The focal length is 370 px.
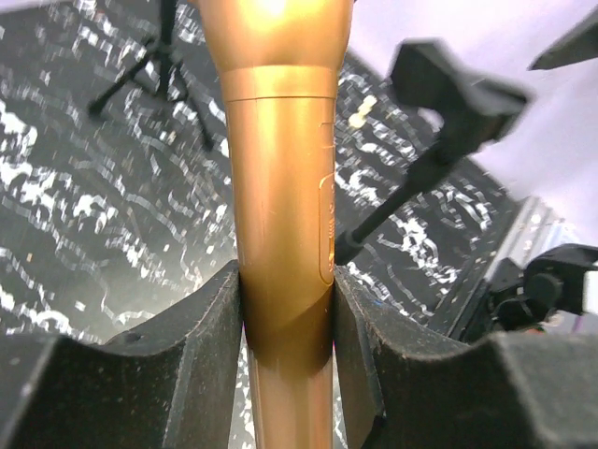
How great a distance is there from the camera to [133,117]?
48.1 cm

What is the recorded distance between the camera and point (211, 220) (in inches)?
17.62

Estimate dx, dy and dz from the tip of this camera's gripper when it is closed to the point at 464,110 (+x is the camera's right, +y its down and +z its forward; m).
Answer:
(0.093, -0.080, 0.042)

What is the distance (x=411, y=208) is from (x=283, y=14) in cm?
51.7

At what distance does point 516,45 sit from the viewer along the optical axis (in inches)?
22.26

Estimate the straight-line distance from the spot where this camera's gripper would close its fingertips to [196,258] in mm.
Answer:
290

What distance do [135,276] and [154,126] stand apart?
0.211 meters

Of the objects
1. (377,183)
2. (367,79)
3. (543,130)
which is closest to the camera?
(377,183)

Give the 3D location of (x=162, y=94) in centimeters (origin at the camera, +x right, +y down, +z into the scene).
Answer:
(-17.2, -17.6, 48.0)

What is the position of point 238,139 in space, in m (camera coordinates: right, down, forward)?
(-0.016, -0.026, 0.108)

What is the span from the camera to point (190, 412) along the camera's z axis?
0.065 m

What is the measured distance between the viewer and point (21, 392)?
0.031 meters

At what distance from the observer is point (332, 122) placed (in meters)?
0.111

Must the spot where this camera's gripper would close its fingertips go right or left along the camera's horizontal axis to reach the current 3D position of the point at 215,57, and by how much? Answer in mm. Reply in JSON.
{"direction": "left", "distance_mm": 20}

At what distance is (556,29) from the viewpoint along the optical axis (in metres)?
0.525

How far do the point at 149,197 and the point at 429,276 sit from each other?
1.277 feet

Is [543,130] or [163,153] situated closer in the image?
[163,153]

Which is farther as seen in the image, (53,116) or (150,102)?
(150,102)

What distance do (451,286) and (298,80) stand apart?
499 mm

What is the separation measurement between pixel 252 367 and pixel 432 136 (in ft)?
2.136

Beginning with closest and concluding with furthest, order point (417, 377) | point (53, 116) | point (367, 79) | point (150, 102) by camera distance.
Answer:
point (417, 377), point (53, 116), point (150, 102), point (367, 79)

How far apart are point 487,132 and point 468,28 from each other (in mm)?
526

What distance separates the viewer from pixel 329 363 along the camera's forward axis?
13.4cm

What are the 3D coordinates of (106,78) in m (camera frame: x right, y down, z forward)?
(-0.255, -0.205, 0.496)

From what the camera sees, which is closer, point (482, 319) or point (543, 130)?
point (482, 319)

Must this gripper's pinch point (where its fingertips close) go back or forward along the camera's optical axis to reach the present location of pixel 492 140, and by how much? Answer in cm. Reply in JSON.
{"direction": "forward", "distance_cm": 4.5}

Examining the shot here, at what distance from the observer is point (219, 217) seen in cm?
45.3
